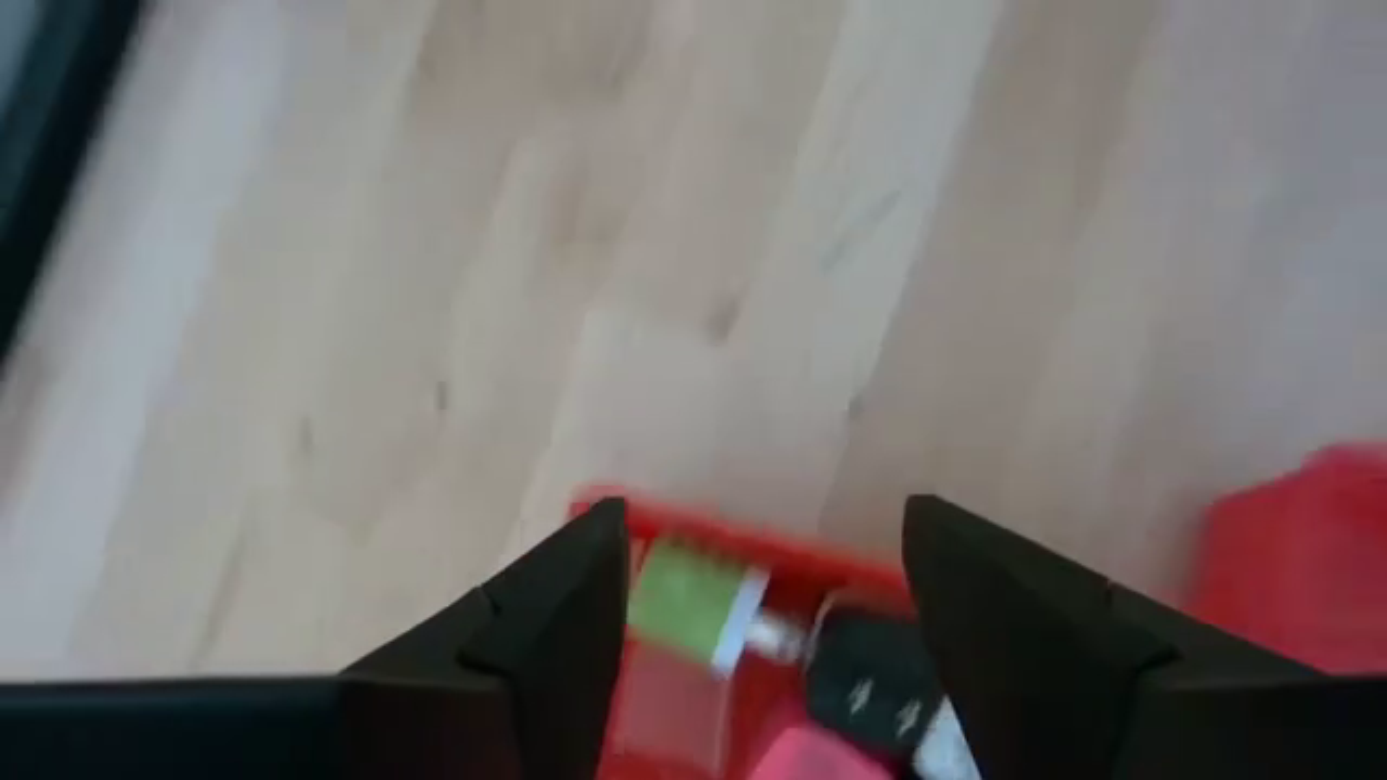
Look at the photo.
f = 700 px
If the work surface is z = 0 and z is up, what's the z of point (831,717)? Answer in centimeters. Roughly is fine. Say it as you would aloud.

four centimetres

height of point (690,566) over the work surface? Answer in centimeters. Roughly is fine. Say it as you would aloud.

four centimetres

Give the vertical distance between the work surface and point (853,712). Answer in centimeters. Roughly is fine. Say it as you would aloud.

four centimetres

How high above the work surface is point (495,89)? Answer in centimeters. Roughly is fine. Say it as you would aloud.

zero centimetres

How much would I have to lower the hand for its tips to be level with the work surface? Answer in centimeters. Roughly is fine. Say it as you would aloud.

eleven centimetres

